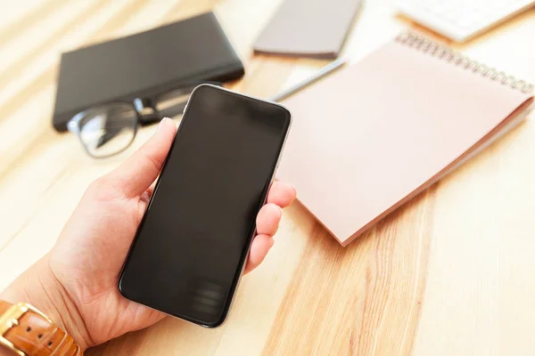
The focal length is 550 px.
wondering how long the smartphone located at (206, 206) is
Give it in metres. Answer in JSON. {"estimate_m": 0.156}
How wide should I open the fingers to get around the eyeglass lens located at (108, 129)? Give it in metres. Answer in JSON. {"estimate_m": 0.053}
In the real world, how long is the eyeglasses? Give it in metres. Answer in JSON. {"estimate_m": 0.130}
